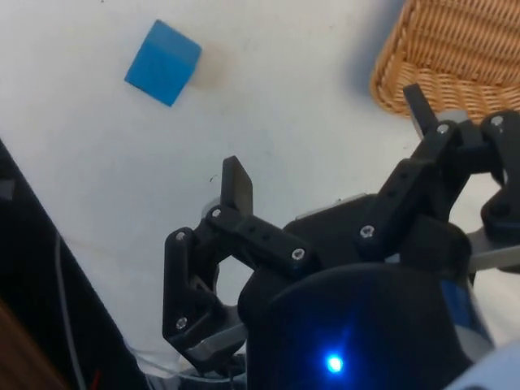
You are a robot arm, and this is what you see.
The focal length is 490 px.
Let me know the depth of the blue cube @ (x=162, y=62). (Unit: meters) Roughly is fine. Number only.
0.45
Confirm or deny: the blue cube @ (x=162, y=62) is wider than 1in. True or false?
true
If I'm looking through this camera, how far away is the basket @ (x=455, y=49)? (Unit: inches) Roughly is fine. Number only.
18
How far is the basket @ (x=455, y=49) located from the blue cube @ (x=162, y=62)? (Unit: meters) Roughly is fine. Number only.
0.27
